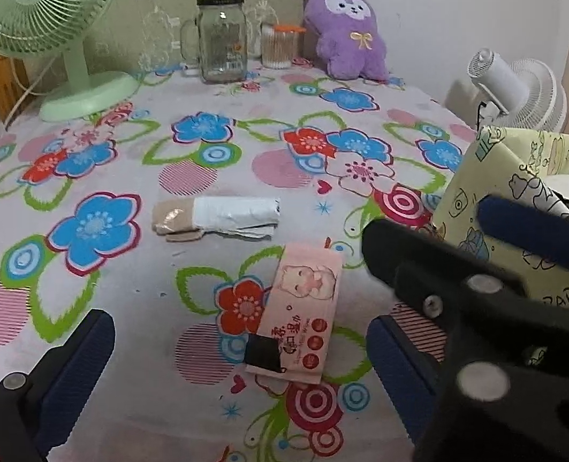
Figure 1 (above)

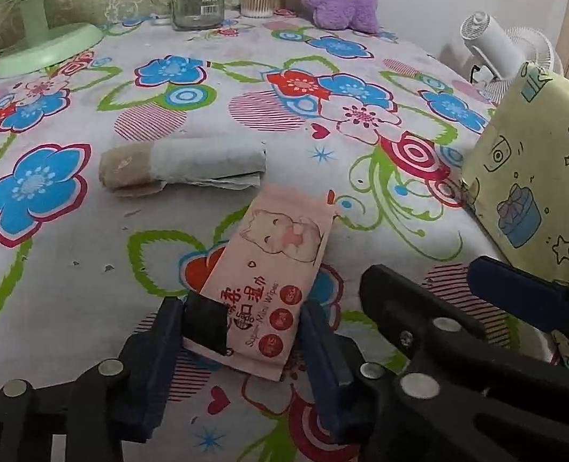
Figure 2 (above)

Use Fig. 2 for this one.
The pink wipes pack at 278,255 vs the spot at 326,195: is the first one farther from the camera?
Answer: No
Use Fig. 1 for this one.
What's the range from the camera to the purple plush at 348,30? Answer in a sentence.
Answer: The purple plush at 348,30 appears at a camera distance of 47.8 cm.
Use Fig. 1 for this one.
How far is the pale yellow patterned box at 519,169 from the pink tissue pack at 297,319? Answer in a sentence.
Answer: Taking depth into account, the pale yellow patterned box at 519,169 and the pink tissue pack at 297,319 are 15.4 cm apart.
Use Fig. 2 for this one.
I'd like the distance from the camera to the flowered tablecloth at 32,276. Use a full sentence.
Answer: The distance between the camera and the flowered tablecloth at 32,276 comes out to 12.2 cm.
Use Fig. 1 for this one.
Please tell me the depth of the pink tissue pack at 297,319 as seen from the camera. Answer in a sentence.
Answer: The pink tissue pack at 297,319 appears at a camera distance of 17.9 cm.
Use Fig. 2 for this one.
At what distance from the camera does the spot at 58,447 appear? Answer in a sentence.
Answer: From where the picture was taken, the spot at 58,447 is about 8.0 cm away.
